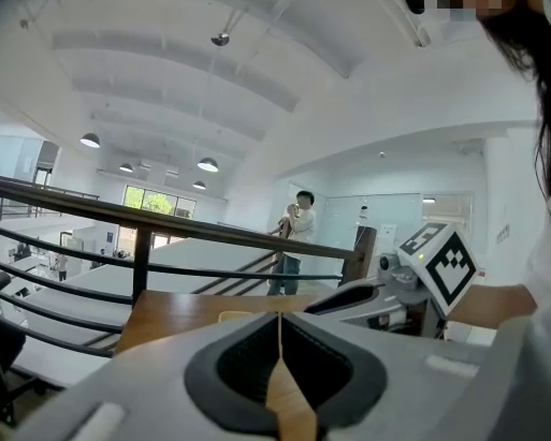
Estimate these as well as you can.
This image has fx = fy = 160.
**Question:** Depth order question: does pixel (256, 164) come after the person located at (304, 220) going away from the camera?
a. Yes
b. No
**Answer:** a

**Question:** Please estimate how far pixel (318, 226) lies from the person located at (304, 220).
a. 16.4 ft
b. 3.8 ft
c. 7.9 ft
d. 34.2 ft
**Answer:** c

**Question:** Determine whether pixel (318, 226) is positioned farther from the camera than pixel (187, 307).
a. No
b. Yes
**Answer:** b

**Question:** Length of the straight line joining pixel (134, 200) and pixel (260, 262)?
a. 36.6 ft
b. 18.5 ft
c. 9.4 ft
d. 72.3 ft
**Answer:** b

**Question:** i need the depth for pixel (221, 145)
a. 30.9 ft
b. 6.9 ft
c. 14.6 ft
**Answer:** c

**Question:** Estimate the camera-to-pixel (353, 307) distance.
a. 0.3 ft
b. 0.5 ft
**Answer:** b

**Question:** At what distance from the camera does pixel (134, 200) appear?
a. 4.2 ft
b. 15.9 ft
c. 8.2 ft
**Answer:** b

